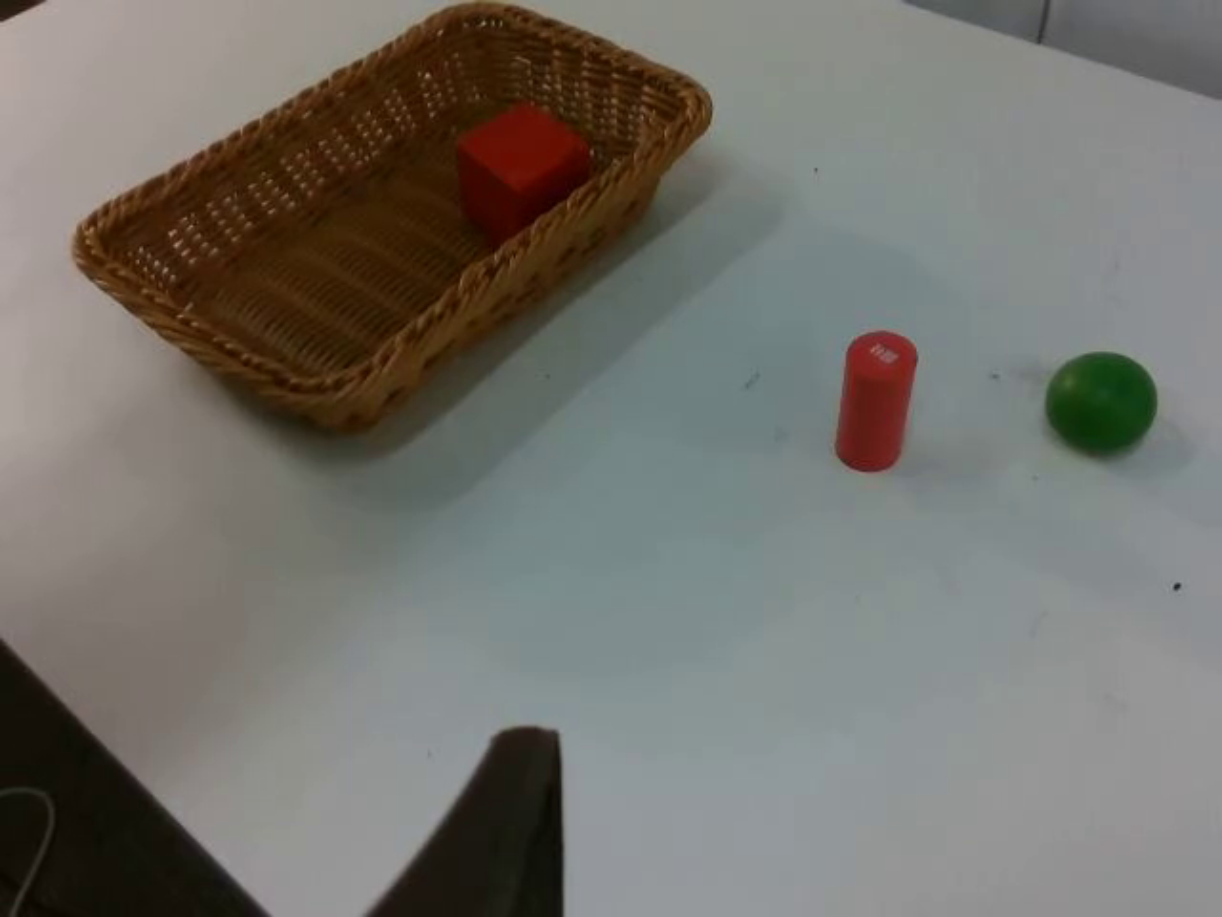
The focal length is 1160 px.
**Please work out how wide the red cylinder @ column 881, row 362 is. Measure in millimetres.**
27

